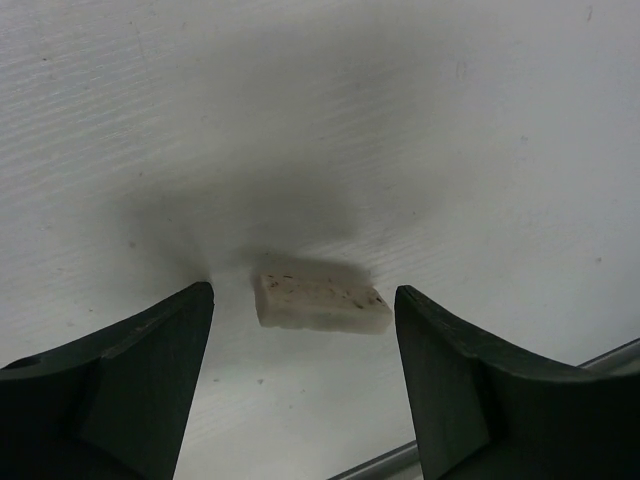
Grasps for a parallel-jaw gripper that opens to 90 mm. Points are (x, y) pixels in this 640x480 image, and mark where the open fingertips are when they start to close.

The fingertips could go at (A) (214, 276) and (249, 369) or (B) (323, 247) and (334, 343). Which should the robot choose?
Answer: B

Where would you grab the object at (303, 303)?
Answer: [[213, 279], [402, 316]]

